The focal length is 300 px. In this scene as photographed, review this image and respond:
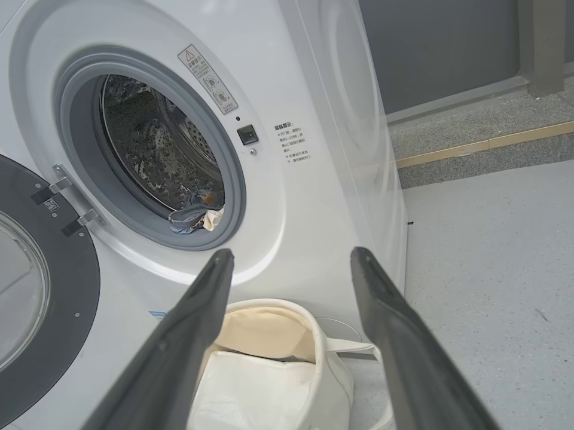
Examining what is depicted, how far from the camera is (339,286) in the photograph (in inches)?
18.26

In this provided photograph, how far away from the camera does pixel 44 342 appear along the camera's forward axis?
20.09 inches

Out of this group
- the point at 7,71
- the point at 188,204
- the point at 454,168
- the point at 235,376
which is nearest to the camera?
the point at 7,71

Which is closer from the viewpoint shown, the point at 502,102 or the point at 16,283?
the point at 16,283

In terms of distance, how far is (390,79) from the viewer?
45.15 inches

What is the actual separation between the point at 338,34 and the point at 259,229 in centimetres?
31.9

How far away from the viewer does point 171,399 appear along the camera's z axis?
6.1cm

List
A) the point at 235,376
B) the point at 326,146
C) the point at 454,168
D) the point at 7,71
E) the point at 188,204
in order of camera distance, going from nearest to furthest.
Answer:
the point at 326,146 → the point at 7,71 → the point at 235,376 → the point at 188,204 → the point at 454,168

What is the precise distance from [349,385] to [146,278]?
47.7 cm

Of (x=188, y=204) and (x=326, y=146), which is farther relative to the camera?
(x=188, y=204)

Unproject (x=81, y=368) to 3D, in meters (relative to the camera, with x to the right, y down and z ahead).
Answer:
(-0.642, 0.481, 0.906)

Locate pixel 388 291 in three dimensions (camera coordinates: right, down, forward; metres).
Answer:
(0.029, 0.022, 0.084)

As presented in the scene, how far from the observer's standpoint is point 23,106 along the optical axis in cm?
47.3

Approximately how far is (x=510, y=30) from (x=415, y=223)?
78.1cm

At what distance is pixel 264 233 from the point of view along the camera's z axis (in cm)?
47.7

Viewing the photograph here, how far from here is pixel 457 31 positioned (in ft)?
3.293

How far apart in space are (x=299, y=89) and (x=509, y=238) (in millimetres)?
678

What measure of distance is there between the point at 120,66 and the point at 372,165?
401mm

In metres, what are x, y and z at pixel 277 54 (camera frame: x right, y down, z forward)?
(-0.009, -0.162, 0.294)

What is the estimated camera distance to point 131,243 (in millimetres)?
629

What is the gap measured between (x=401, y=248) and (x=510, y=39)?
90.4 cm

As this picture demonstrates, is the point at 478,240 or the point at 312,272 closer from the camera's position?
the point at 312,272

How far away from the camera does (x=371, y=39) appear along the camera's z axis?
42.43 inches
